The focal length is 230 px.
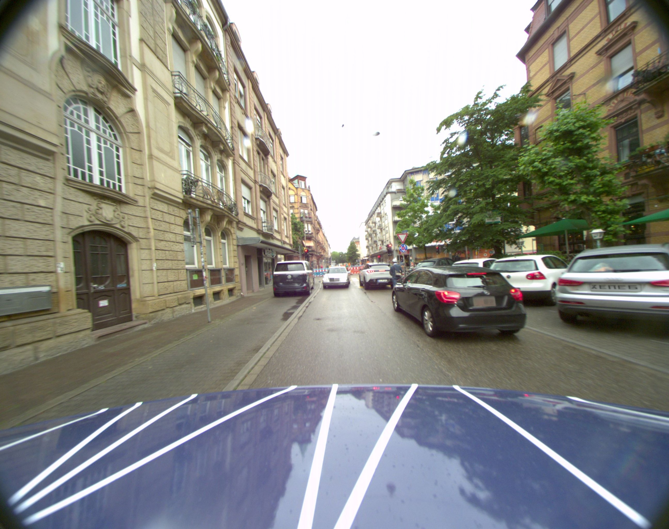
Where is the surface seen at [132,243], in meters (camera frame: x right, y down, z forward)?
(-5.76, -0.66, 6.67)

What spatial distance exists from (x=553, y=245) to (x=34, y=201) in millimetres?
23106

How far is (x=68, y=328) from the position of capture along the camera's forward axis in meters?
4.74

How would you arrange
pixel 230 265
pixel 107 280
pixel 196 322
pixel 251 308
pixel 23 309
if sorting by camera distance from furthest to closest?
pixel 230 265 > pixel 251 308 > pixel 196 322 > pixel 107 280 > pixel 23 309

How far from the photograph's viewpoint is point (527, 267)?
22.7ft

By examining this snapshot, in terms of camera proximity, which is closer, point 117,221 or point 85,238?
point 85,238

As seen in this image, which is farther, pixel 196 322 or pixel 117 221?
pixel 196 322

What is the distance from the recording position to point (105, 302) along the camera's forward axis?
603cm

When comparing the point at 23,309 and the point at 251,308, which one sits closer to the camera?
the point at 23,309

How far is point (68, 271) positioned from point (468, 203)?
18.3m

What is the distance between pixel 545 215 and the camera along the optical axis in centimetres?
1610

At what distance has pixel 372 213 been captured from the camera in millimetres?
65981

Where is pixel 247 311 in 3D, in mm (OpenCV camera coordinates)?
(-3439, 1741, 9132)

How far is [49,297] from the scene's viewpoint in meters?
4.54

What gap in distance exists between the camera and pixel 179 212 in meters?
8.53

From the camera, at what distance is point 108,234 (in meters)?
6.00

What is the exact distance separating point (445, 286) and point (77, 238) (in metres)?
8.04

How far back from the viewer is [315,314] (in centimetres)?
815

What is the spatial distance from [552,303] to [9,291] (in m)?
11.8

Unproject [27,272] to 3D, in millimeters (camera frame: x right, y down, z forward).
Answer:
(-5548, 90, 4223)

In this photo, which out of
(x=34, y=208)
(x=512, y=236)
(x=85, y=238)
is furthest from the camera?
(x=512, y=236)

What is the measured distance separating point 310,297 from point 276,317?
4.58 m

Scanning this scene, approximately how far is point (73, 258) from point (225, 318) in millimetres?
4014
